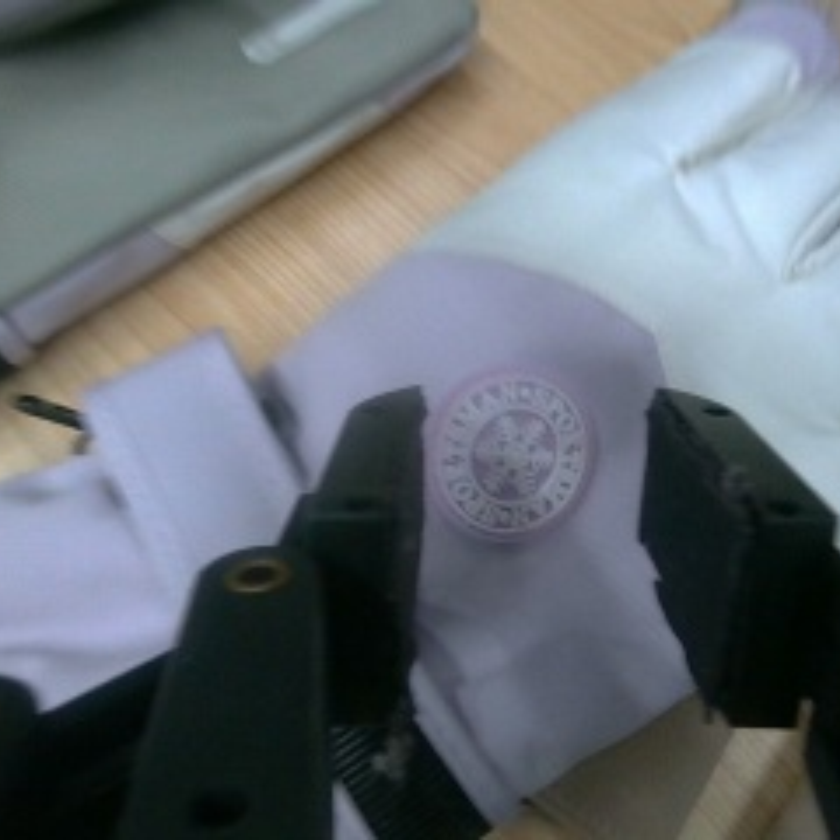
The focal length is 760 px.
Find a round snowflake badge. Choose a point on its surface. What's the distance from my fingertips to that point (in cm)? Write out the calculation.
Where the fingertips would meet: pixel (520, 463), depth ≈ 11.2 cm
Round snowflake badge: pixel (509, 442), depth ≈ 12.7 cm
Forward = object depth - fingertip depth = 12.7 - 11.2 = 1.5 cm
Right of the fingertips ≈ -0.1 cm
Down from the fingertips ≈ -0.3 cm
Distance = √(forward² + right² + down²) = √(1.5² + (-0.1)² + (-0.3)²) = 1.5 cm
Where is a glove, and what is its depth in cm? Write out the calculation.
Position in the image: (726, 246)
Edge pixels: (360, 294), (620, 737)
Size in pixels = √((620 - 360)² + (737 - 294)²) = 514 px
Actual size ≈ 9.0 cm
Depth = focal length × actual size / size in pixels = 760 × 9.0 / 514 = 13.3 cm
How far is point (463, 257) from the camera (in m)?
0.141
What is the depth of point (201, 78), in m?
0.186
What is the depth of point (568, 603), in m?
0.125
